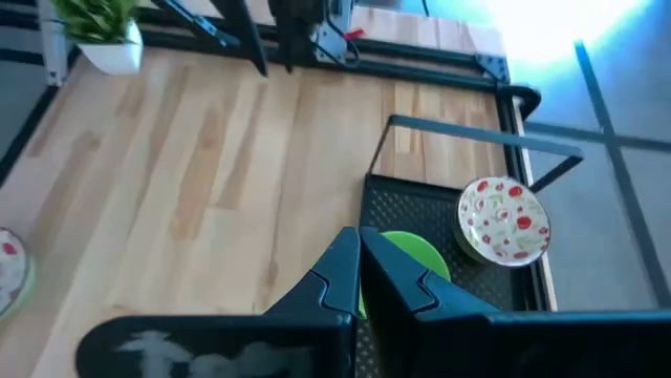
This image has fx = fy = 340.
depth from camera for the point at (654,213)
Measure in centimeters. 155.0 cm
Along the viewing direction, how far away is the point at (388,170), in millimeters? 528 mm
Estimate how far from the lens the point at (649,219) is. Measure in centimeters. 152.9 cm
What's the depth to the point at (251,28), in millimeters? 191 mm
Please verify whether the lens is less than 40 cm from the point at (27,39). no
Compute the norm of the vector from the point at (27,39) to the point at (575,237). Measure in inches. 72.3 in
